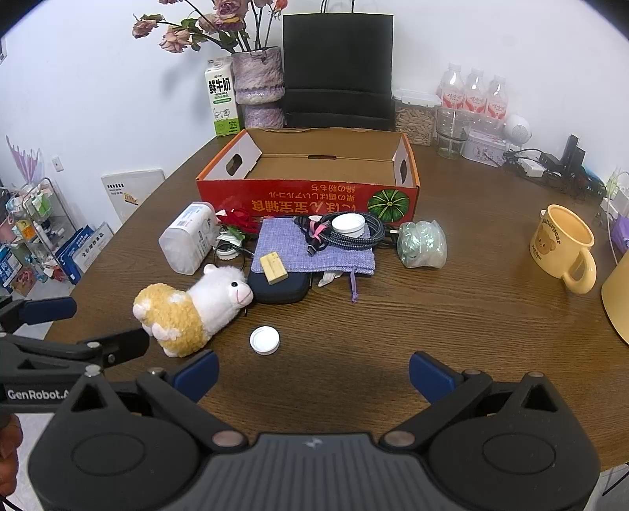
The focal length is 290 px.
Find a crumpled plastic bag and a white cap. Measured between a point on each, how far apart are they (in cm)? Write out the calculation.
Crumpled plastic bag: pixel (422, 244), depth ≈ 32.4 cm
White cap: pixel (264, 340), depth ≈ 29.6 cm
Offset across the image ≈ 20.5 cm
Depth offset = 32.4 - 29.6 = 2.8 cm
Straight-line distance = √(offset across the image² + depth offset²) = √(20.5² + 2.8²) = 20.7 cm
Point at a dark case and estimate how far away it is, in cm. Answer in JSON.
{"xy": [283, 291], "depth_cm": 31.5}
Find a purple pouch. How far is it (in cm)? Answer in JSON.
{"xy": [314, 256], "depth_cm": 34.4}
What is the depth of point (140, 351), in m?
0.15
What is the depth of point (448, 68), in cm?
53.8
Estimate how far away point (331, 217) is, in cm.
39.3
